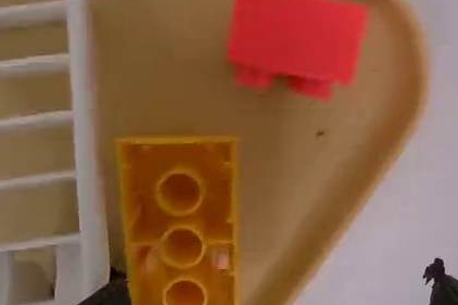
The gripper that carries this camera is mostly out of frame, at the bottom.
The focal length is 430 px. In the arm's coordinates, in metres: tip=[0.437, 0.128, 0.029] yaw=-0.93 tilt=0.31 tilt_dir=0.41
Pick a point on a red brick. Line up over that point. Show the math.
Red brick: pixel (299, 34)
Spot straight below the gripper: (269, 224)
Error right in the picture ≈ 0.006 m
Error up in the picture ≈ 0.060 m
Picture right, in the arm's axes = (cos(yaw), sin(yaw)) = (cos(-0.93), sin(-0.93)) = (0.598, -0.802)
Picture up, in the arm's axes = (-sin(yaw), cos(yaw)) = (0.802, 0.598)
Move = error right × picture right + error up × picture up = 0.006 × (0.598, -0.802) + 0.060 × (0.802, 0.598) = (0.052, 0.031) m
New position = tip + move = (0.437, 0.128) + (0.052, 0.031) = (0.489, 0.159) m
Length of the move = √(0.052² + 0.031²) = 0.061 m
Lined up to begin with (within 0.02 m)? 0.061 ≥ 0.02, so no
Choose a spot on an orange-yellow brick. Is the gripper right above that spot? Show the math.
Orange-yellow brick: pixel (182, 241)
Spot straight below the gripper: (269, 224)
Error right in the picture ≈ -0.027 m
Error up in the picture ≈ 0.003 m
Picture right, in the arm's axes = (cos(yaw), sin(yaw)) = (cos(-0.93), sin(-0.93)) = (0.598, -0.802)
Picture up, in the arm's axes = (-sin(yaw), cos(yaw)) = (0.802, 0.598)
Move = error right × picture right + error up × picture up = -0.027 × (0.598, -0.802) + 0.003 × (0.802, 0.598) = (-0.014, 0.023) m
New position = tip + move = (0.437, 0.128) + (-0.014, 0.023) = (0.423, 0.151) m
Length of the move = √((-0.014)² + 0.023²) = 0.027 m
Lined up (within 0.02 m)? 0.027 ≥ 0.02, so no
